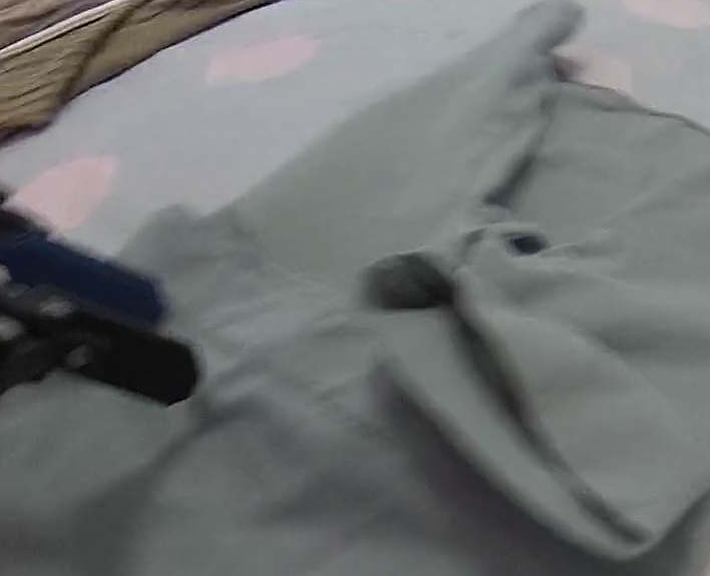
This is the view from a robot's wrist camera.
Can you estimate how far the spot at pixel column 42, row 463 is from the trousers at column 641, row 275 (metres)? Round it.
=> Around 0.21 m, point to point.
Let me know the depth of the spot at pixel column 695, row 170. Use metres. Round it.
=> Approximately 0.26 m.
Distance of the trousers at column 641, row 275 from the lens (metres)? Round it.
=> Estimated at 0.24 m.
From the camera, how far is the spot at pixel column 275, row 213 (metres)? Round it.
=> Maybe 0.30 m.
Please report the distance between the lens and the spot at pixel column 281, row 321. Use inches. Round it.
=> It's roughly 9 in from the lens.
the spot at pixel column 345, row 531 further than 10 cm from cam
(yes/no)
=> Yes
